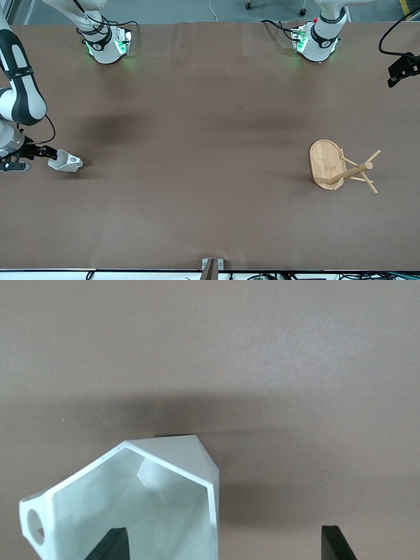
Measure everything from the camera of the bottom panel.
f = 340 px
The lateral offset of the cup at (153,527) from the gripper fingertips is 5.0 centimetres left.
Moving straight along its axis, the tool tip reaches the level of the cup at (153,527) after 5.3 centimetres.
